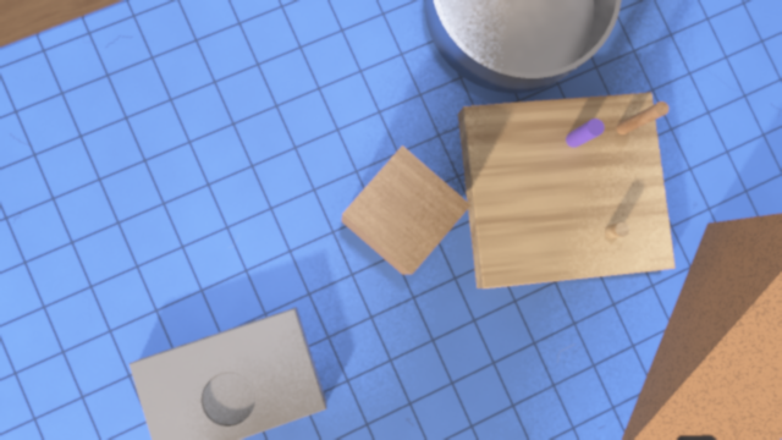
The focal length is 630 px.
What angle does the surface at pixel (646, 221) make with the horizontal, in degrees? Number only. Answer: 0
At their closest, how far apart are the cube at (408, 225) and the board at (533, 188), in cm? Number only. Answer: 0.6
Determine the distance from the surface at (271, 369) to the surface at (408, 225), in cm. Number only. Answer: 7.4
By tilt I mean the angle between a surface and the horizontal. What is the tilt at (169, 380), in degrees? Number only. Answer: 0
